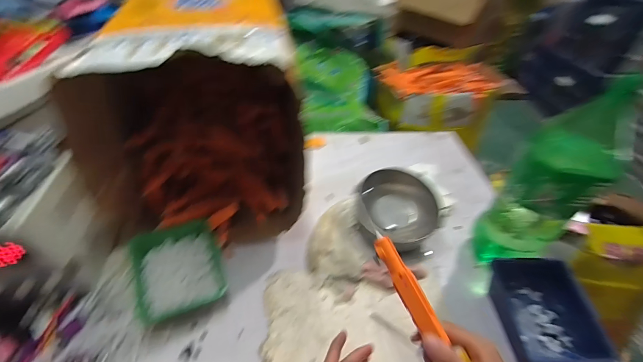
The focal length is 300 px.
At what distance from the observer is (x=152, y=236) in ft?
1.484

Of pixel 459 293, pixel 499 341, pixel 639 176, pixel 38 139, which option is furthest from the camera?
pixel 639 176

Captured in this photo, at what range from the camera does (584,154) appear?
1.262 ft

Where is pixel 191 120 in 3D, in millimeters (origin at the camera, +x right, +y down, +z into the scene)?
(-224, -104, 522)

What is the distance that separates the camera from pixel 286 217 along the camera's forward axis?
0.523 metres

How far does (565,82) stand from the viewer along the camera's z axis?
1696mm

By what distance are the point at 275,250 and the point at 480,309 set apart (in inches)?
13.04

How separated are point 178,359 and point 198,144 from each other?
1.042 ft

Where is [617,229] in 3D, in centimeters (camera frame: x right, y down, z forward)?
(52.5, 8.7, 53.8)

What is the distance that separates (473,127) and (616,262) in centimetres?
45.7

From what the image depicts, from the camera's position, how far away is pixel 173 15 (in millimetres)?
401

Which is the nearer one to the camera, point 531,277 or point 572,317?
point 572,317

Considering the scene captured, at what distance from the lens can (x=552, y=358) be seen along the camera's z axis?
0.401 metres

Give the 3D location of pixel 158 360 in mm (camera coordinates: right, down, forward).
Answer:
(-202, 223, 376)

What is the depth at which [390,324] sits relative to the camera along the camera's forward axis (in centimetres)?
42.7

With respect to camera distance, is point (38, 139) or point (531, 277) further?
point (531, 277)

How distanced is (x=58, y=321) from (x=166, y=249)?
0.141 m

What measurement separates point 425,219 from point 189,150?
1.365ft

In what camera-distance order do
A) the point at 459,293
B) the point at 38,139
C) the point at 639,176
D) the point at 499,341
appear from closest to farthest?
the point at 38,139 → the point at 499,341 → the point at 459,293 → the point at 639,176

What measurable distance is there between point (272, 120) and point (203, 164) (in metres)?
0.143

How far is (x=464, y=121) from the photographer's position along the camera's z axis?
0.842 metres

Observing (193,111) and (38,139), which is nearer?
(38,139)

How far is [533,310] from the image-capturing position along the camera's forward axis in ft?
1.487
